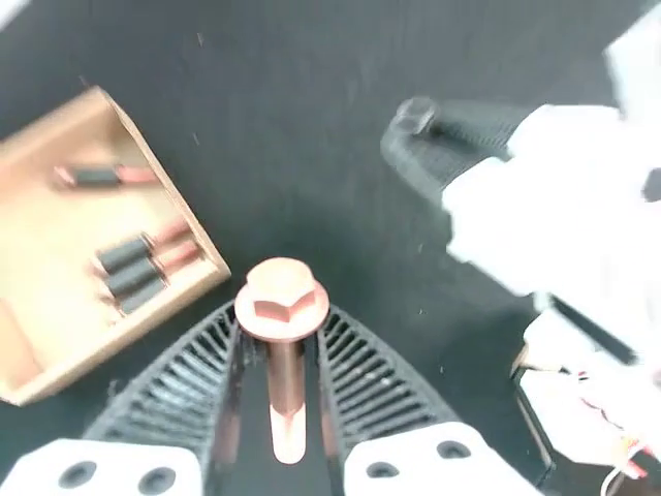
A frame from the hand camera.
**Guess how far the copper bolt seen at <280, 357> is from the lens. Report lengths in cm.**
11.9 cm.

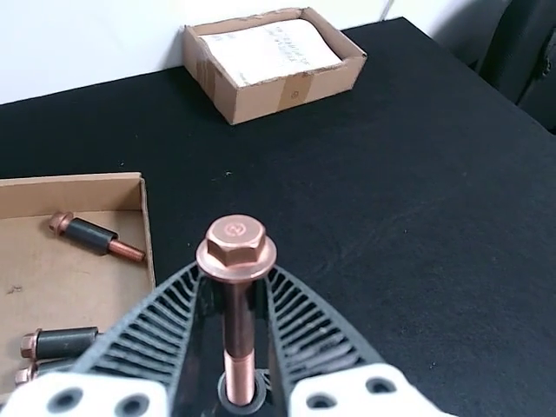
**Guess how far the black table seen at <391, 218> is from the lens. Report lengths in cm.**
42.5 cm.

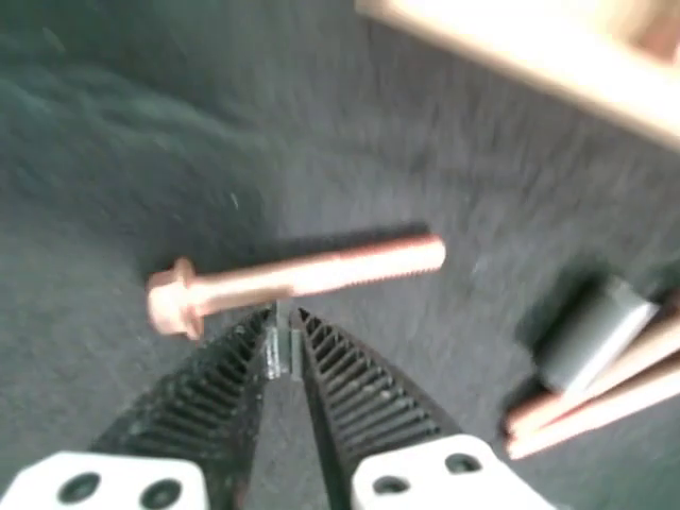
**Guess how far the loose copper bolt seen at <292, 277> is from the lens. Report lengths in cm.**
13.7 cm.

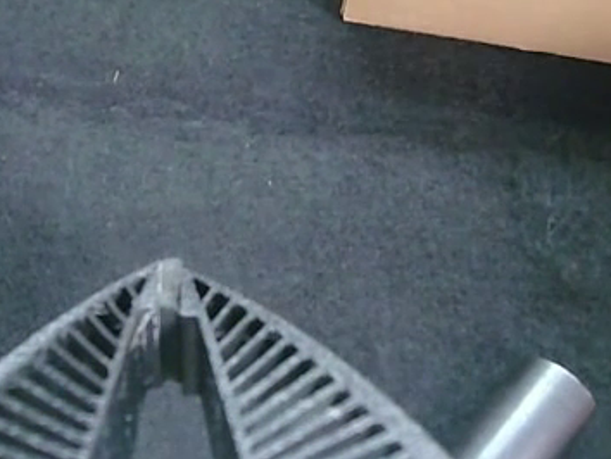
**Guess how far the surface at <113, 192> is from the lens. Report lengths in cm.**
19.7 cm.

